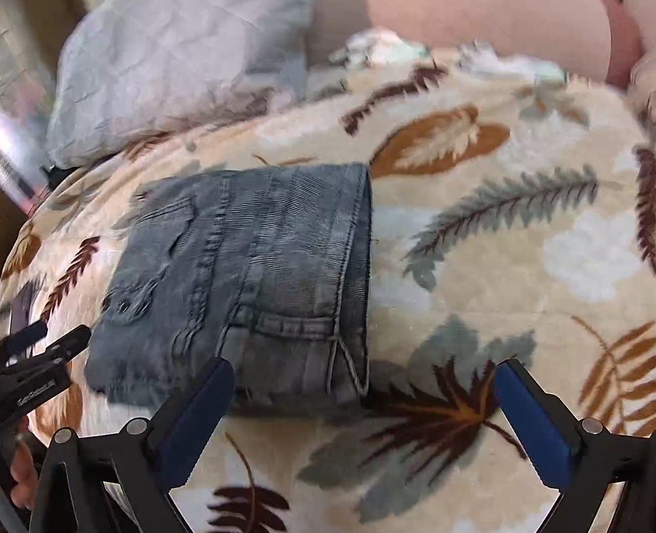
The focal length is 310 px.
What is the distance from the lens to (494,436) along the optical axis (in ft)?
0.493

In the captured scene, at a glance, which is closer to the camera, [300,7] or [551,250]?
[551,250]

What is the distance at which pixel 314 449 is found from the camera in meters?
0.171

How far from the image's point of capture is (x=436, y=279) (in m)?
0.214

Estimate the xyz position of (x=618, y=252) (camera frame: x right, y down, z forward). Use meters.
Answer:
(0.251, -0.013, 0.181)

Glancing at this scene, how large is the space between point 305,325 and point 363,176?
0.409 ft

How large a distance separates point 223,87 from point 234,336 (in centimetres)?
33.0

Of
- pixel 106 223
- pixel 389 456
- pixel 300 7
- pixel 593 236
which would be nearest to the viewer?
pixel 389 456

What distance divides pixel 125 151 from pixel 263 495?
547 millimetres

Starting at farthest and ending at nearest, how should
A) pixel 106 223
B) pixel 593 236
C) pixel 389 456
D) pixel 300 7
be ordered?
pixel 106 223 → pixel 300 7 → pixel 593 236 → pixel 389 456

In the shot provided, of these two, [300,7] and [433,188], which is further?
[300,7]

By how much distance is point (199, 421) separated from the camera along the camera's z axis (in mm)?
81

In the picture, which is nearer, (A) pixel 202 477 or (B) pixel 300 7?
(A) pixel 202 477

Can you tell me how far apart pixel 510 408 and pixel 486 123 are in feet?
1.046

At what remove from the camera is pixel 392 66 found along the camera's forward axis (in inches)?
15.43

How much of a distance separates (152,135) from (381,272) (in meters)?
0.448

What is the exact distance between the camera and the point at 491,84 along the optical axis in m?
0.333

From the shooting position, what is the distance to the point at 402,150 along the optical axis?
0.969ft

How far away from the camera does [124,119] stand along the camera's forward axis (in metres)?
0.383

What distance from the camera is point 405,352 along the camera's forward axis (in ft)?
0.632

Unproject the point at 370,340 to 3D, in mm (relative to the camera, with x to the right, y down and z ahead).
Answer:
(28, 49, 202)

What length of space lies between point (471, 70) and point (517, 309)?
0.376 m

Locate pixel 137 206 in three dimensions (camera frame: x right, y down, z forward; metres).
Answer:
(-0.260, -0.080, 0.357)
